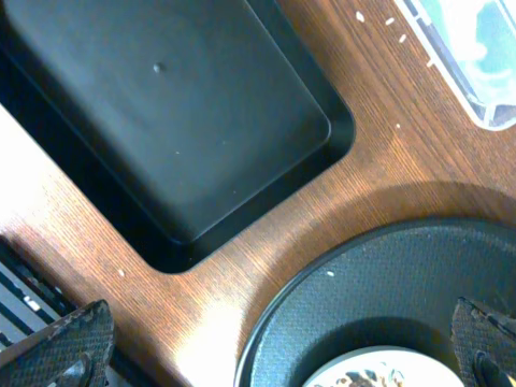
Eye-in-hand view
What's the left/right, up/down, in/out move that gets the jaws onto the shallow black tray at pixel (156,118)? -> 105 mm to the left; 4 mm up; 208 mm forward
